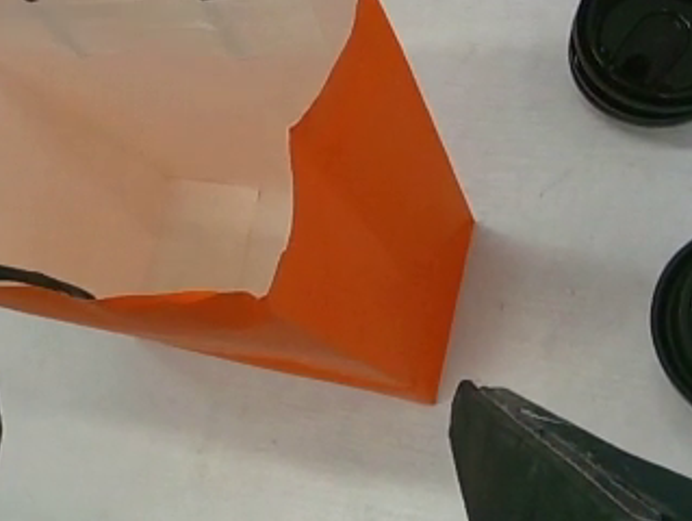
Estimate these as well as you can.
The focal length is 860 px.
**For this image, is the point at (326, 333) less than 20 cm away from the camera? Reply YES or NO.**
NO

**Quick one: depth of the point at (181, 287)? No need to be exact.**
Approximately 0.55 m.

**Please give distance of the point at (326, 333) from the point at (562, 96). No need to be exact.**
Approximately 0.28 m.

